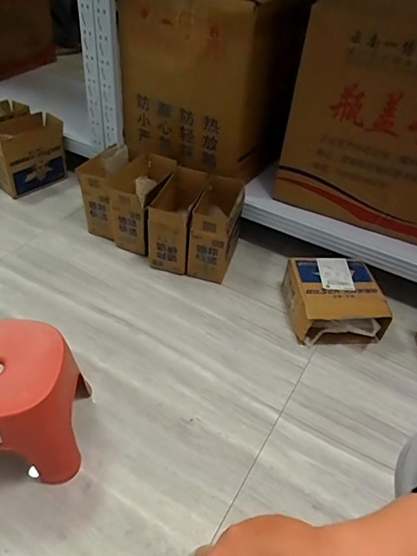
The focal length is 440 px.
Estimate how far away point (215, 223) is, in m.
1.11
